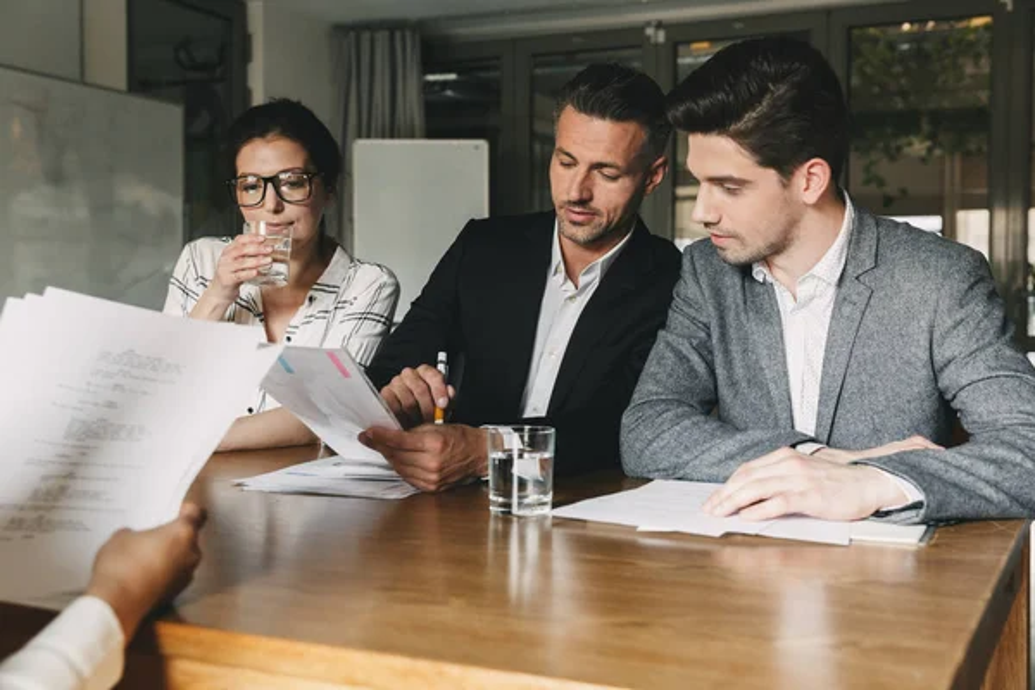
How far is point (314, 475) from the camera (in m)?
1.417
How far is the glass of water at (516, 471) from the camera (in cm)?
121.1
